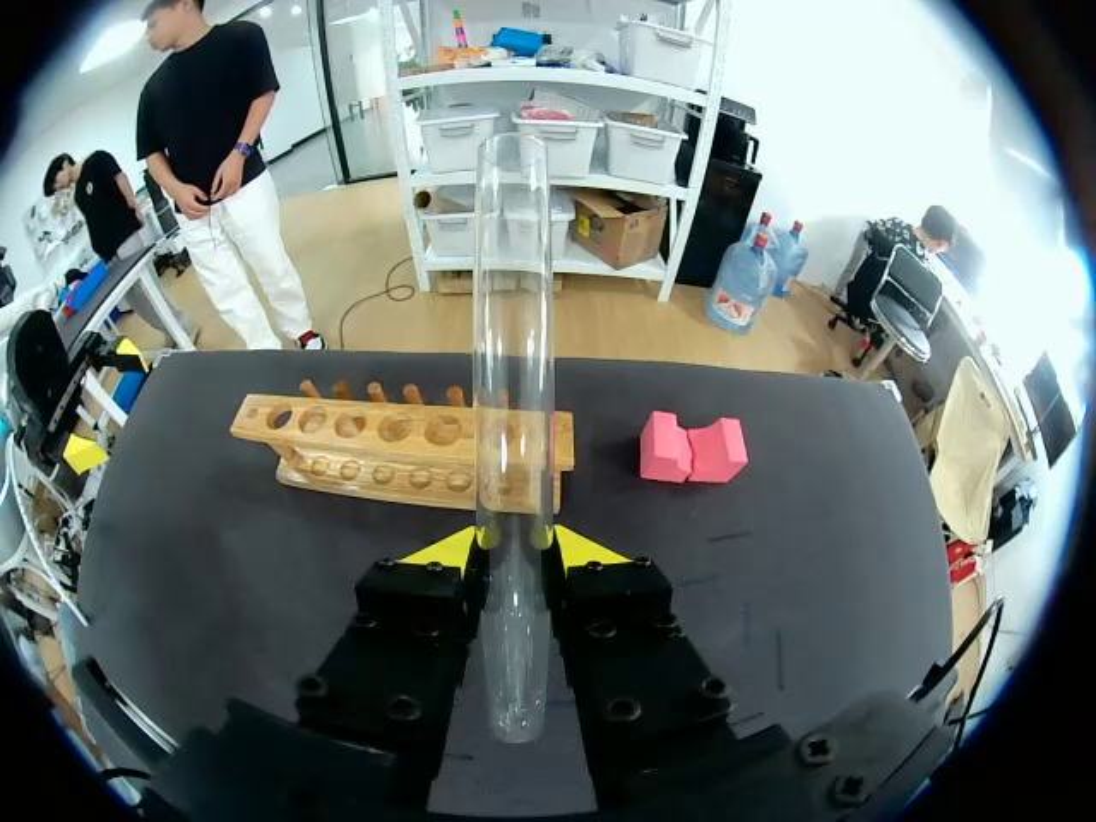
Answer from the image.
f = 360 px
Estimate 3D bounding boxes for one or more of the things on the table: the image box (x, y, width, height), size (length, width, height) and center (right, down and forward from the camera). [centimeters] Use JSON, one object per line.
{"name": "pink foam block", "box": [640, 411, 52, 72], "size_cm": [4.3, 4.2, 3.7], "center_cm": [9.6, 3.2, 28.2]}
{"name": "pink foam block", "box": [687, 418, 61, 65], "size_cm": [4.0, 4.0, 3.9], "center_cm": [14.0, 3.7, 28.1]}

